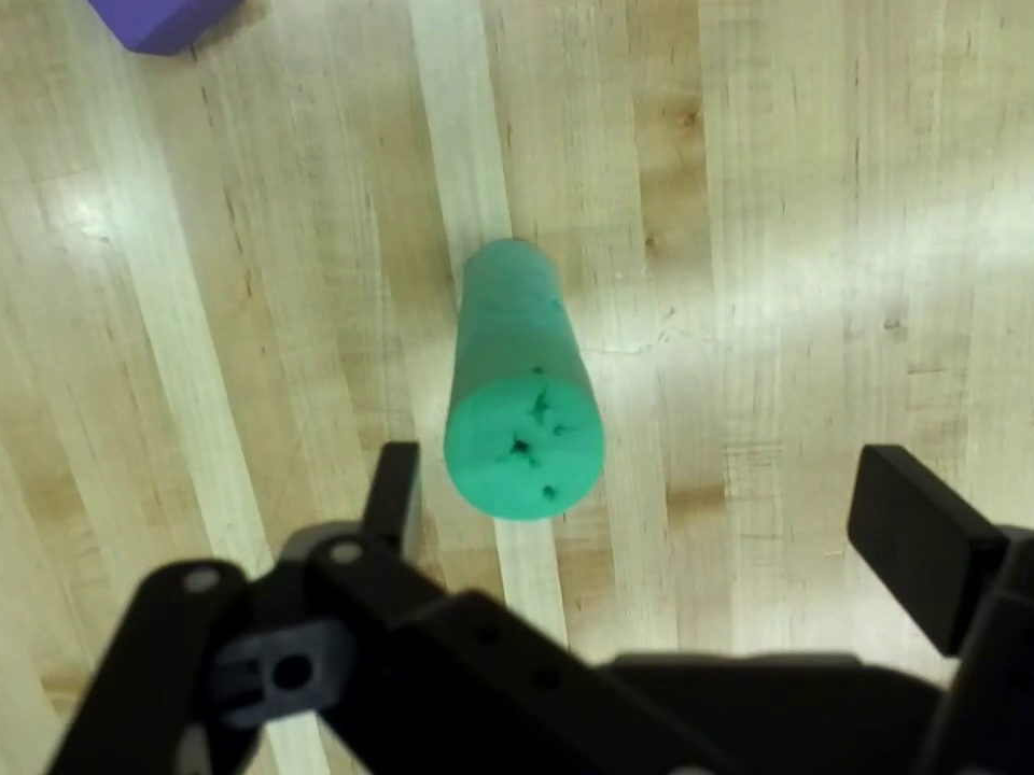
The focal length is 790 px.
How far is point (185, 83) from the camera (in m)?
0.304
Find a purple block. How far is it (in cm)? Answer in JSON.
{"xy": [162, 30], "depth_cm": 26.9}
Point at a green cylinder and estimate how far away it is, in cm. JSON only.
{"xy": [525, 428], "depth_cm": 18.2}
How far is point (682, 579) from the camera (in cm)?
37.6
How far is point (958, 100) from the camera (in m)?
0.301
